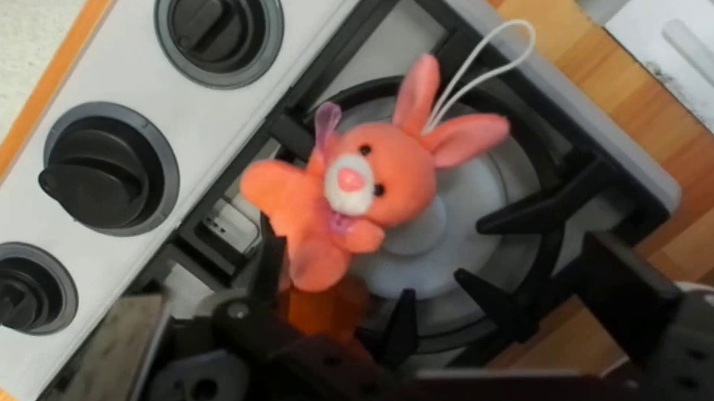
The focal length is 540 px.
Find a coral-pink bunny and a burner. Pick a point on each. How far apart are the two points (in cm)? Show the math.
Coral-pink bunny: pixel (385, 172), depth: about 16.0 cm
Burner: pixel (459, 230), depth: about 20.6 cm
Offset across the image: about 3.8 cm
Depth offset = 20.6 - 16.0 = 4.6 cm
Distance = sqrt(offset across the image^2 + depth offset^2) = sqrt(3.8^2 + 4.6^2) = 6.0 cm
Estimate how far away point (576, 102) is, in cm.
19.4
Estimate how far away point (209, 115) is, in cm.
21.0
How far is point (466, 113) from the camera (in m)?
0.186
